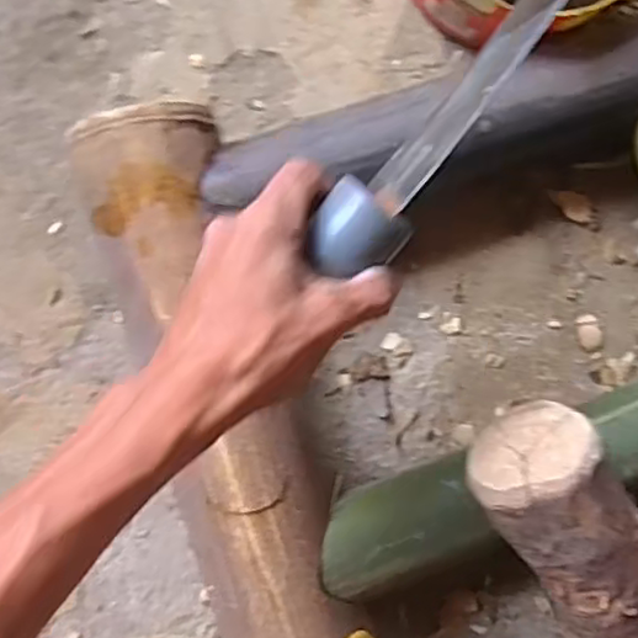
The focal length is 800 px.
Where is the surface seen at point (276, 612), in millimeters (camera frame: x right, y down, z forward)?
(-20, 157, 450)

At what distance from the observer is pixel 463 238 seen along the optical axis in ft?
1.673

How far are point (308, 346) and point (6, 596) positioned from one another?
13.0 centimetres

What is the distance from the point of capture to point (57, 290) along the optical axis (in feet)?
1.674

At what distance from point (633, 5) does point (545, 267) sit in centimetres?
19.1

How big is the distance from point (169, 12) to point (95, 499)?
13.06 inches

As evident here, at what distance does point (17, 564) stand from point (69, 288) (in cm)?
26.6

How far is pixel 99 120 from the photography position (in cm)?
43.1

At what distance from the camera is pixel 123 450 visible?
11.62 inches

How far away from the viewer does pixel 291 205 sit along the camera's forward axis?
0.333 metres

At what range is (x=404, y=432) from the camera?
1.714 ft

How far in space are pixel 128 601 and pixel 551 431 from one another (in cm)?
29.2

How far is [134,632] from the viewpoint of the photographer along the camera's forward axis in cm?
52.8

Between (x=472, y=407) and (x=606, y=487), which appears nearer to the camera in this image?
(x=606, y=487)

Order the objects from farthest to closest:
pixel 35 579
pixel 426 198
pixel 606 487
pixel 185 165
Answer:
1. pixel 426 198
2. pixel 185 165
3. pixel 606 487
4. pixel 35 579

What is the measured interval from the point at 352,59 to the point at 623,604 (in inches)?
14.08

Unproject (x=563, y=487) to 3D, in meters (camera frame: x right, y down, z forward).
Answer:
(0.115, 0.079, 0.368)

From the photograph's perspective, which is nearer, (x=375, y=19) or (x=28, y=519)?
(x=28, y=519)

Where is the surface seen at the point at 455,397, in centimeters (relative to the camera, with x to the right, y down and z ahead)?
(9.1, 5.1, 52.2)

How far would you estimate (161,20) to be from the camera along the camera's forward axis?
50.1 centimetres

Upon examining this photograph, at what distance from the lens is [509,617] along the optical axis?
1.765 feet

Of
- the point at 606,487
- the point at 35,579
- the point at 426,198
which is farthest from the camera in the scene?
the point at 426,198
